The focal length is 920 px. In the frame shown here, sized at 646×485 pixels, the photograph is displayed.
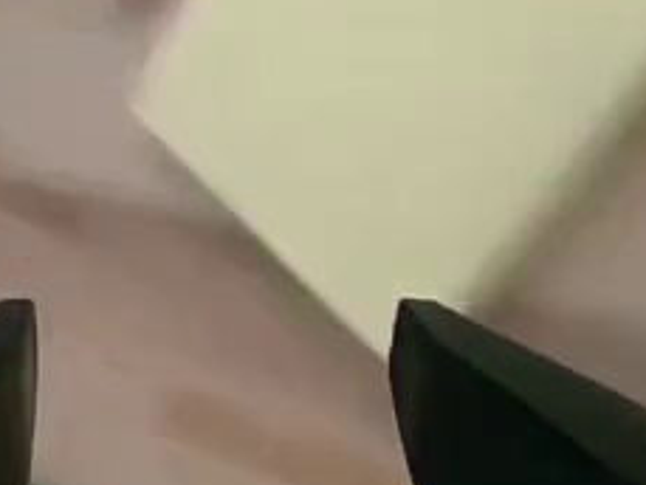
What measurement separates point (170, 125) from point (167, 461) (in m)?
0.089

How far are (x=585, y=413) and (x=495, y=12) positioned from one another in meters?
0.081

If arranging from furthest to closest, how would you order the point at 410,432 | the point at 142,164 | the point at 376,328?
the point at 142,164
the point at 376,328
the point at 410,432

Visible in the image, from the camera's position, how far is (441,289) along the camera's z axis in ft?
0.532

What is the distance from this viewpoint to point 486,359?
0.092 m

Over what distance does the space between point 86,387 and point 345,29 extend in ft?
0.406

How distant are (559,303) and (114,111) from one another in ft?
0.332

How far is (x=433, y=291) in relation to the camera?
163 mm

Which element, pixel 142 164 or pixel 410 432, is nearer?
pixel 410 432

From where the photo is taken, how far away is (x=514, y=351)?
0.312ft

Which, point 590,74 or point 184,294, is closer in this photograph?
point 590,74

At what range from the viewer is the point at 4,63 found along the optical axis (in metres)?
0.214

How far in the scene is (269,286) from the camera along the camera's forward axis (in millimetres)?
196

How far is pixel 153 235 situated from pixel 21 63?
0.054m

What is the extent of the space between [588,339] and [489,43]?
54mm

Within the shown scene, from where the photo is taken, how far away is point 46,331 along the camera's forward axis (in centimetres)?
23.4

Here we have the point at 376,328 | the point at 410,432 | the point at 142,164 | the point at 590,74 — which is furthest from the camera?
the point at 142,164

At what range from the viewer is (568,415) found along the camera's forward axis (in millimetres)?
80

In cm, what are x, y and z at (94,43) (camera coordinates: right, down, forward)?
(-5.2, -4.5, 20.0)

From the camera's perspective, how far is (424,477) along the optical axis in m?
0.101

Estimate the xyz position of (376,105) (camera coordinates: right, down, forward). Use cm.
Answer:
(0.8, -2.3, 15.9)

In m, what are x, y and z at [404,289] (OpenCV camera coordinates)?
(0.013, 0.008, 0.165)
